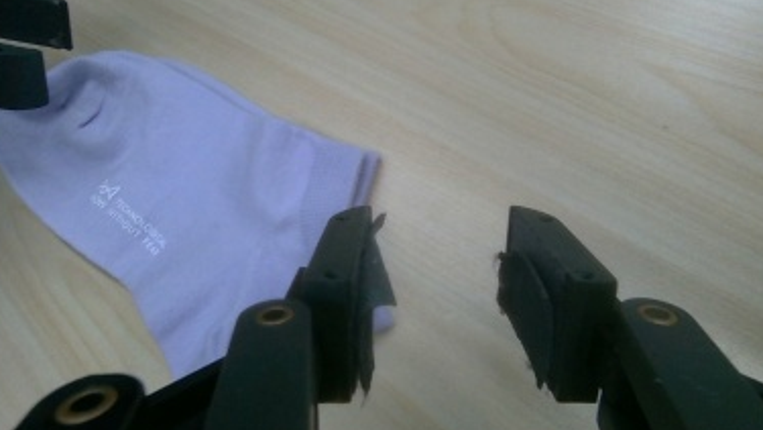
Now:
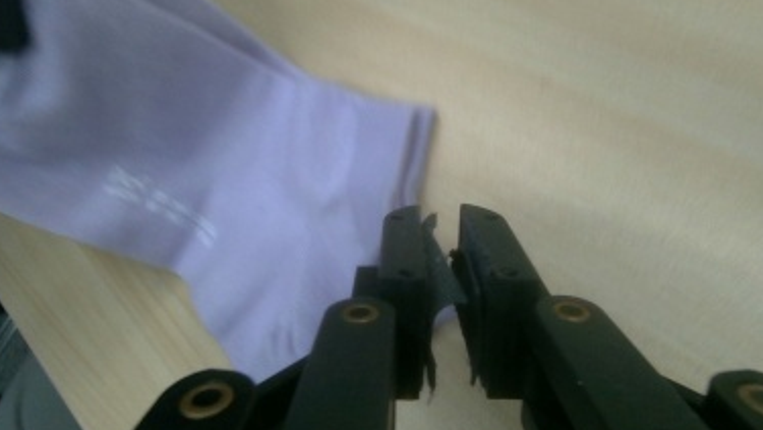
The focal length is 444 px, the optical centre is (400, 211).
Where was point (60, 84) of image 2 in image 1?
moved
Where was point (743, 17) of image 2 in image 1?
[578, 126]
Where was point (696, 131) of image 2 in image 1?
[547, 201]
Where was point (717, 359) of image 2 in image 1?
hidden
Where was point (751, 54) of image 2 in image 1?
[583, 151]
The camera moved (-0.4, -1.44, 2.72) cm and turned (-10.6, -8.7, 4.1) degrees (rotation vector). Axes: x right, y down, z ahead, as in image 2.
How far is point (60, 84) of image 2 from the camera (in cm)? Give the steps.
In image 1: it moved, so can't triangulate
Estimated depth: about 12.2 cm
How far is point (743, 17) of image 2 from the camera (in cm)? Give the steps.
In image 1: (578, 126)
Lens distortion: small
With the camera's turn undone = (578, 126) rotated by (10.6, 8.7, -4.1) degrees = (665, 8)
Shift in x = 665 - 743 = -78 px
Pixels from centre = 665 - 400 = 265 px
Depth = (focal length * move right - pixels from centre * move ahead) / shift = (444 * (-0.4) - 265 * 2.72) / (-78) = (-177.6 - 720.8) / (-78) = -898.4 / (-78) = 11.5 cm
